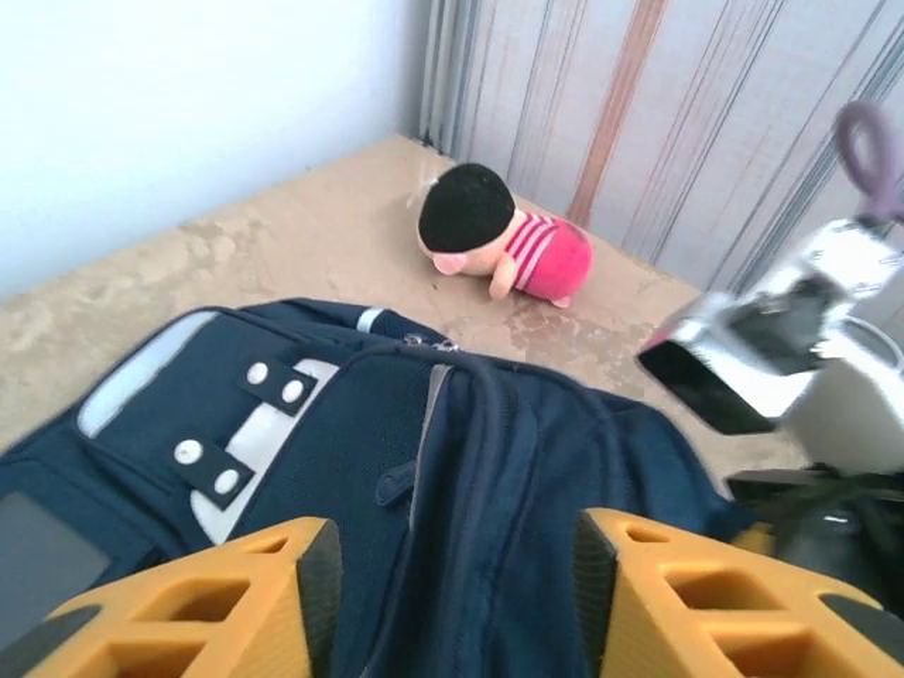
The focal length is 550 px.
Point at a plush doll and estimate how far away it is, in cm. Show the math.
Position in the image: (472, 229)
Edge pixels: (427, 196), (575, 290)
Size in pixels = sqrt((575 - 427)^2 + (290 - 196)^2) = 175 px
True size: about 17.4 cm
Distance = focal length * true size / size in pixels = 550 * 17.4 / 175 = 54.7 cm
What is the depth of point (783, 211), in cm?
58.7
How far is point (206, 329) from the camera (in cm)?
39.3
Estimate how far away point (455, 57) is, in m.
0.75
